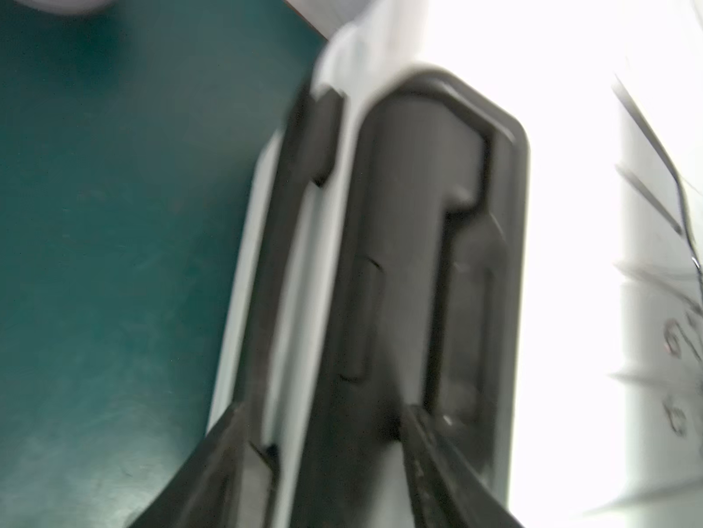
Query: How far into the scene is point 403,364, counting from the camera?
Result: It's roughly 10.1 centimeters from the lens.
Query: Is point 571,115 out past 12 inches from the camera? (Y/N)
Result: N
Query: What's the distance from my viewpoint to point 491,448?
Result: Its depth is about 10.6 centimeters.
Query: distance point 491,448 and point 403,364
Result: Best guess: 4.2 centimeters.
